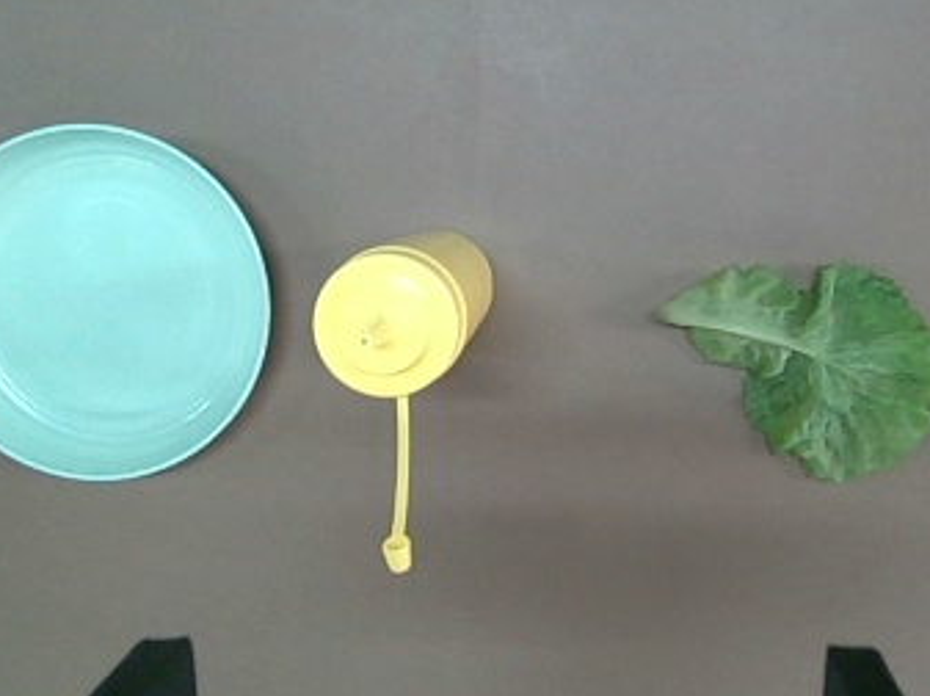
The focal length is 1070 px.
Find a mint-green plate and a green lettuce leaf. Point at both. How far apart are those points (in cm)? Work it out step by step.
Mint-green plate: pixel (92, 299), depth ≈ 60.4 cm
Green lettuce leaf: pixel (840, 360), depth ≈ 59.6 cm
Offset in the image plane ≈ 42.3 cm
Depth offset = 60.4 - 59.6 = 0.8 cm
Distance = √(offset in the image plane² + depth offset²) = √(42.3² + 0.8²) = 42.3 cm
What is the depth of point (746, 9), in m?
0.595
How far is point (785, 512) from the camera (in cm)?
62.2
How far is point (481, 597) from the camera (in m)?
0.628
